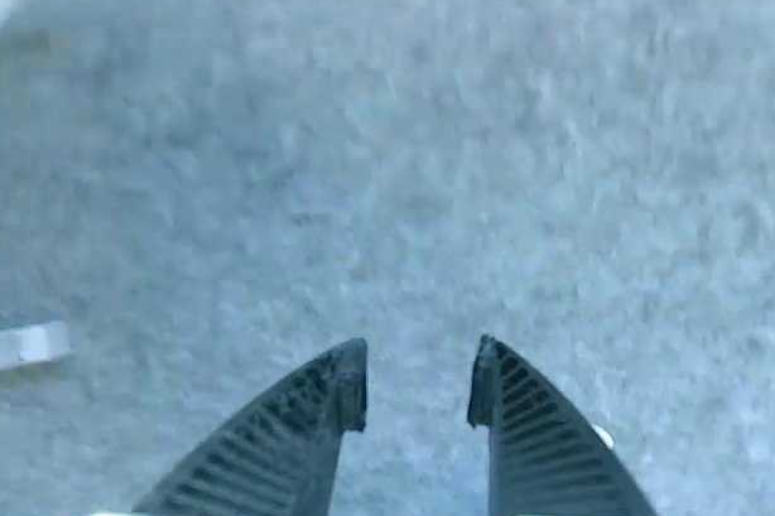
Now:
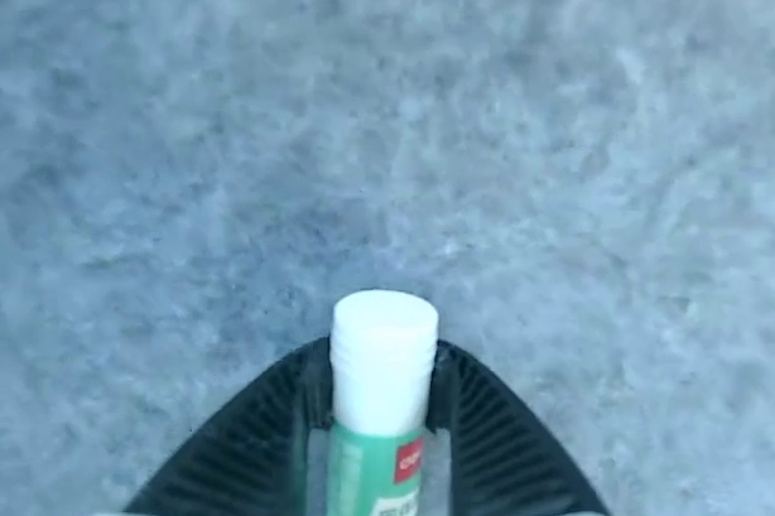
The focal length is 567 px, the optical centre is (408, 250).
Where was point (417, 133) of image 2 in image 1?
[471, 158]
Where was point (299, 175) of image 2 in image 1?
[412, 177]
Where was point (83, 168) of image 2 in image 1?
[309, 171]
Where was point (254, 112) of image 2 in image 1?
[394, 146]
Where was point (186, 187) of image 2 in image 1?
[356, 181]
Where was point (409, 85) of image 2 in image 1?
[469, 135]
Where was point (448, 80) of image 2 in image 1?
[487, 133]
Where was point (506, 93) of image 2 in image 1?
[515, 140]
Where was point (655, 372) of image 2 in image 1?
[598, 295]
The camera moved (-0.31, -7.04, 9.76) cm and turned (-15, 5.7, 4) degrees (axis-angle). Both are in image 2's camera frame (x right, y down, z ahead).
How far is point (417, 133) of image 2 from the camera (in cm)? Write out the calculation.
Match in image 1: (471, 158)
Lens distortion: small
Without the rotation = (471, 158) rotated by (15, -5.7, -4) degrees = (404, -7)
Shift in y = -7 - 133 = -140 px
Pixels from centre = -7 - 250 = -257 px
Depth = (focal length * move down - pixels from centre * move ahead) / shift = (567 * (-7.04) - (-257) * 9.76) / (-140) = (-3991.68 - (-2508.32)) / (-140) = -1483.36 / (-140) = 10.6 cm
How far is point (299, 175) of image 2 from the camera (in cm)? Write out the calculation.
Match in image 1: (412, 177)
Lens distortion: small
Without the rotation = (412, 177) rotated by (15, -5.7, -4) degrees = (342, 18)
Shift in y = 18 - 175 = -157 px
Pixels from centre = 18 - 250 = -232 px
Depth = (focal length * move down - pixels from centre * move ahead) / shift = (567 * (-7.04) - (-232) * 9.76) / (-157) = (-3991.68 - (-2264.32)) / (-157) = -1727.36 / (-157) = 11.0 cm
